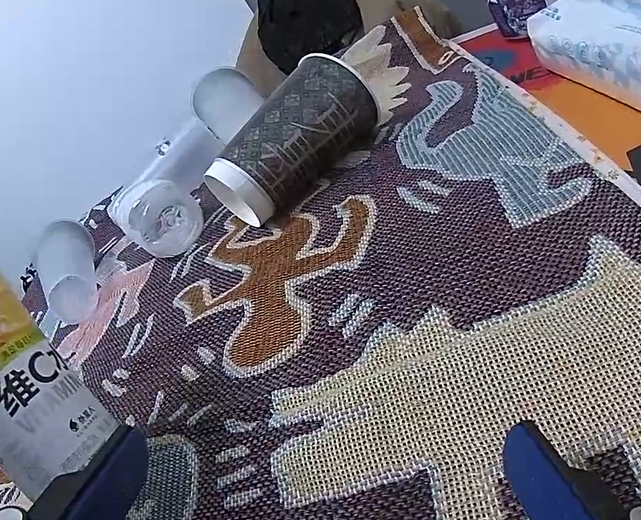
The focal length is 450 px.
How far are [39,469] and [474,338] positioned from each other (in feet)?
0.633

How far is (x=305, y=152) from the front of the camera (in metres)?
0.337

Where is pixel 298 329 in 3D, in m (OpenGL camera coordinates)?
(-0.012, -0.038, -0.245)

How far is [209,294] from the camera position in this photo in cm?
32.4

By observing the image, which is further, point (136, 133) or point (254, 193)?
point (136, 133)

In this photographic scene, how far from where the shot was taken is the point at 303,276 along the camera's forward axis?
0.923 feet

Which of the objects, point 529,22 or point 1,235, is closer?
point 529,22

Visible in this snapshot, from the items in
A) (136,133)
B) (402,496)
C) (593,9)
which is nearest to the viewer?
(402,496)

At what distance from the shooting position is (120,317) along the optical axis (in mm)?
384

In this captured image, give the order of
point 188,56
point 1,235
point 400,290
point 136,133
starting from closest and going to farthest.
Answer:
point 400,290 → point 188,56 → point 136,133 → point 1,235

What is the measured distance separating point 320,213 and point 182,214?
5.52 inches

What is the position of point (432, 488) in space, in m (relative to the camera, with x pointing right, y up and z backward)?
(0.040, -0.080, -0.141)

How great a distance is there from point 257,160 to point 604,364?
264 millimetres

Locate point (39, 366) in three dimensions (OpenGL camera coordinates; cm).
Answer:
(-11.9, -4.3, -16.0)

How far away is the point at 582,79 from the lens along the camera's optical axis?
289mm

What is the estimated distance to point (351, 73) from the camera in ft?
1.124

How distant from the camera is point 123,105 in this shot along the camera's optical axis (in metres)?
1.750

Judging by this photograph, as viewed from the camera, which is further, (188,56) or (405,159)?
(188,56)

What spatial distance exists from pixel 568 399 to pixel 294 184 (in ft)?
0.841

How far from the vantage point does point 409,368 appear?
183 mm

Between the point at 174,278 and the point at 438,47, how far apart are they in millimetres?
390

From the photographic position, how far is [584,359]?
0.143 metres

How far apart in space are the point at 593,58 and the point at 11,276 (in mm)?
2820
